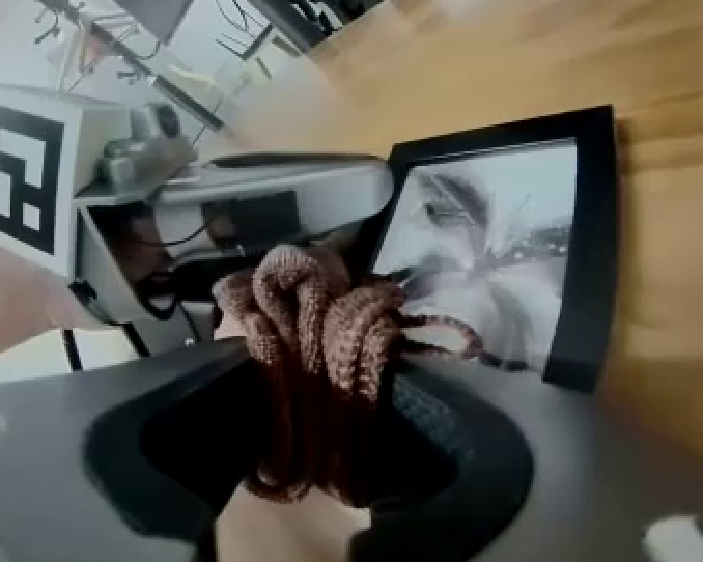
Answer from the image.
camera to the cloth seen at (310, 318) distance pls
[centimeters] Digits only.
9.5

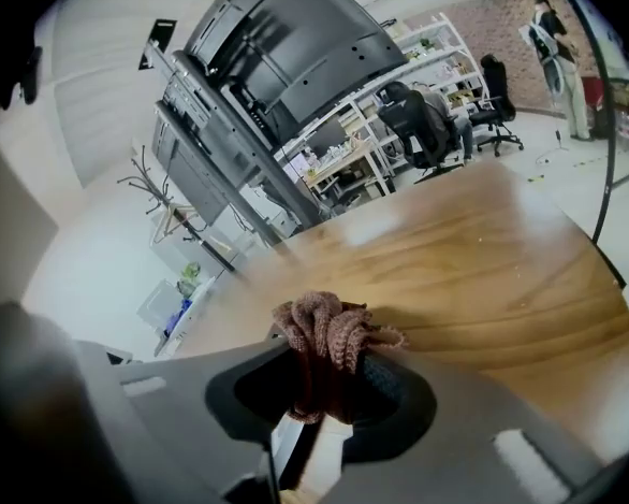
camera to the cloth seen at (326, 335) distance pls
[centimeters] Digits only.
8.4

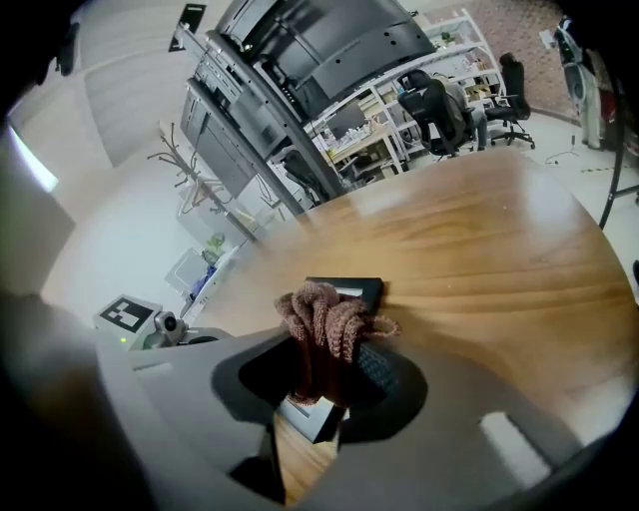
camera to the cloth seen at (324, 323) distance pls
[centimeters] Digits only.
8.6

